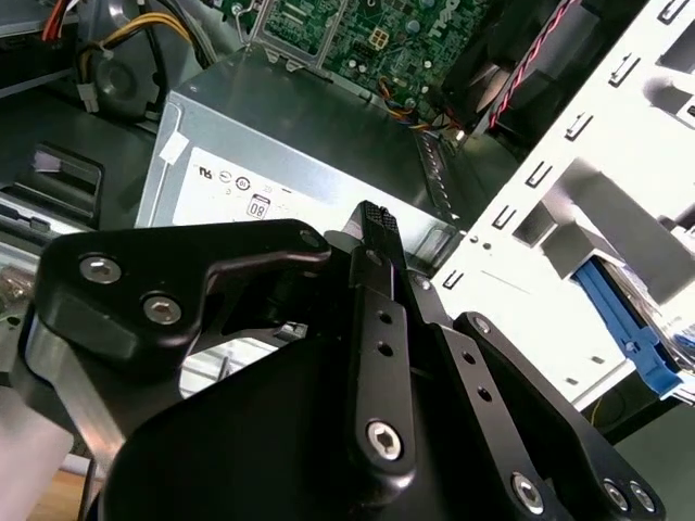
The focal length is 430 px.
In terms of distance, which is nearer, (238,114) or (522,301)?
(238,114)

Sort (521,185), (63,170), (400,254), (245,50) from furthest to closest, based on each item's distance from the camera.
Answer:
(245,50), (63,170), (521,185), (400,254)

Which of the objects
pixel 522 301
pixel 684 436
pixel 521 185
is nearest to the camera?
pixel 521 185

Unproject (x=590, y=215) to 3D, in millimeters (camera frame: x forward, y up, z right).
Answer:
(336, 34, 192)

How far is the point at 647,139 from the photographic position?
1.068 ft

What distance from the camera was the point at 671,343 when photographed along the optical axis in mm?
273

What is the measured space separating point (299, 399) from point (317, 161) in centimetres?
13.2

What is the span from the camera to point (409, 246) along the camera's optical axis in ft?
0.685

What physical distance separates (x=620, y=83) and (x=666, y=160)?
0.240m

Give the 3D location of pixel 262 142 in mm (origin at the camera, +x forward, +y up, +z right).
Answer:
(184, 50, -36)

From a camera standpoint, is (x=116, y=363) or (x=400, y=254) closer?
(x=116, y=363)

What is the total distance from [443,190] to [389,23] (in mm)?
126

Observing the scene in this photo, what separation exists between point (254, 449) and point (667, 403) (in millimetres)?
2111

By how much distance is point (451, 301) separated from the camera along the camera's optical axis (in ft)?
0.685

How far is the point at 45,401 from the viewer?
79 mm

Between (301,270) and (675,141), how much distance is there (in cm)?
35.4

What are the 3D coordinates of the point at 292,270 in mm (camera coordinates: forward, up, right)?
(107, -3, -13)

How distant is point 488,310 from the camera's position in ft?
1.427

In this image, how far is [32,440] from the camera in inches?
14.47

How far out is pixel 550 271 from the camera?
40.6 cm

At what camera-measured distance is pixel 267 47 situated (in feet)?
0.880

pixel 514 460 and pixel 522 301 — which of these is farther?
pixel 522 301

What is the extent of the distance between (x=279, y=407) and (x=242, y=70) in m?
0.213
